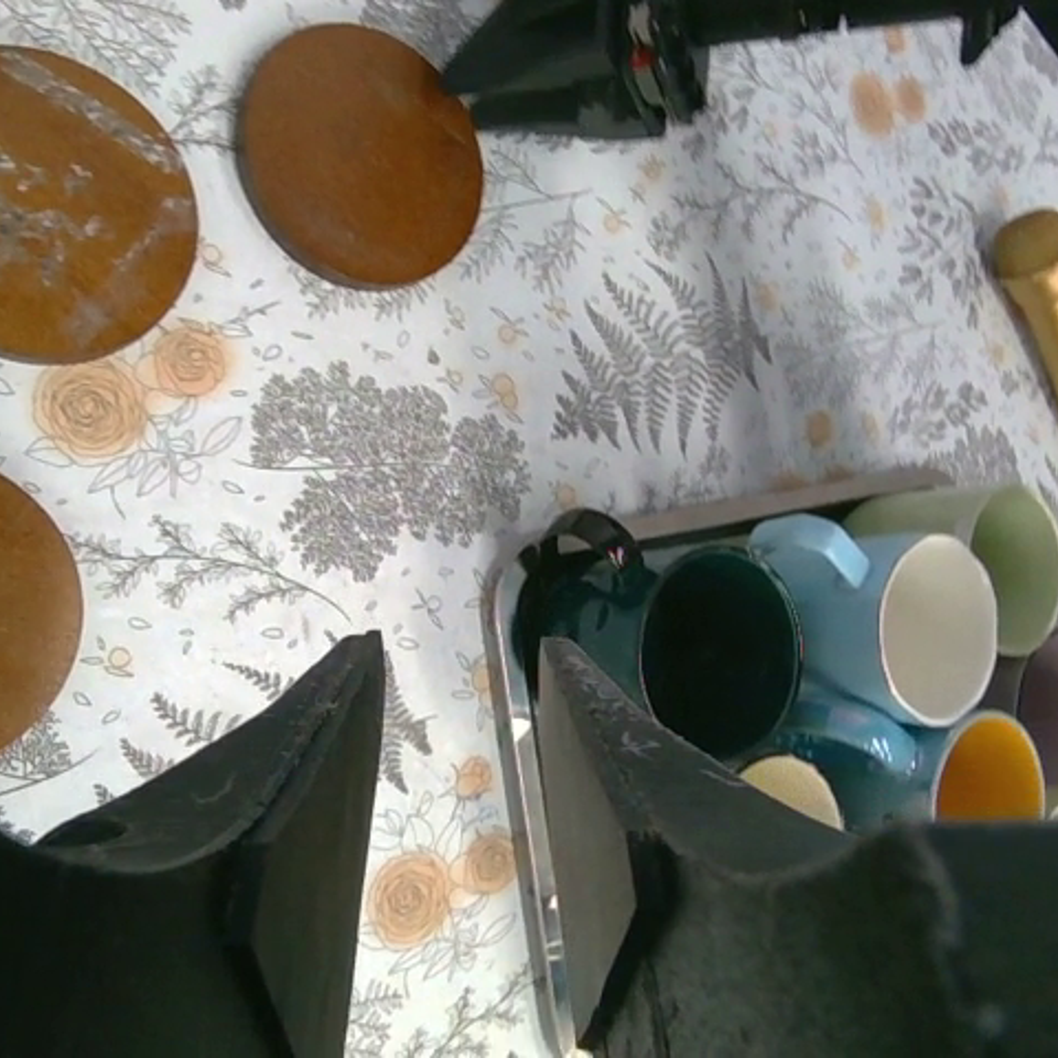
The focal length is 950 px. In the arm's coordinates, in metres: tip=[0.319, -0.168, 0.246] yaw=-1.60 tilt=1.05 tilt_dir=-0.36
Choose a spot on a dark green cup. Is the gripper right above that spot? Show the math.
Dark green cup: pixel (688, 629)
Where the gripper would land: (146, 636)
Gap right in the picture: about 0.239 m
Gap up in the picture: about 0.003 m
Picture right, in the arm's axes = (cos(yaw), sin(yaw)) = (cos(-1.60), sin(-1.60)) = (-0.029, -1.000)
Picture up, in the arm's axes = (-sin(yaw), cos(yaw)) = (1.000, -0.029)
Move = gap right * picture right + gap up * picture up = 0.239 * (-0.029, -1.000) + 0.003 * (1.000, -0.029) = (-0.004, -0.239) m
Goal = tip + move = (0.319, -0.168) + (-0.004, -0.239) = (0.315, -0.407) m
Length of the move = sqrt((-0.004)^2 + (-0.239)^2) = 0.239 m
Lined up (within 0.02 m)? 0.239 >= 0.02, so no
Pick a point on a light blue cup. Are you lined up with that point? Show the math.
Light blue cup: pixel (895, 605)
Where the gripper would land: (146, 636)
Gap right in the picture: about 0.286 m
Gap up in the picture: about 0.013 m
Picture right, in the arm's axes = (cos(yaw), sin(yaw)) = (cos(-1.60), sin(-1.60)) = (-0.029, -1.000)
Picture up, in the arm's axes = (-sin(yaw), cos(yaw)) = (1.000, -0.029)
Move = gap right * picture right + gap up * picture up = 0.286 * (-0.029, -1.000) + 0.013 * (1.000, -0.029) = (0.005, -0.286) m
Goal = tip + move = (0.319, -0.168) + (0.005, -0.286) = (0.324, -0.454) m
Length of the move = sqrt(0.005^2 + (-0.286)^2) = 0.286 m
Lined up (within 0.02 m)? 0.286 >= 0.02, so no
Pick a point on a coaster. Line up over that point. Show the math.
Coaster: pixel (27, 188)
Where the gripper would land: (146, 636)
Gap right in the picture: about -0.050 m
Gap up in the picture: about 0.155 m
Picture right, in the arm's axes = (cos(yaw), sin(yaw)) = (cos(-1.60), sin(-1.60)) = (-0.029, -1.000)
Picture up, in the arm's axes = (-sin(yaw), cos(yaw)) = (1.000, -0.029)
Move = gap right * picture right + gap up * picture up = -0.050 * (-0.029, -1.000) + 0.155 * (1.000, -0.029) = (0.156, 0.046) m
Goal = tip + move = (0.319, -0.168) + (0.156, 0.046) = (0.475, -0.122) m
Length of the move = sqrt(0.156^2 + 0.046^2) = 0.163 m
Already lined up (within 0.02 m)? 0.163 >= 0.02, so no
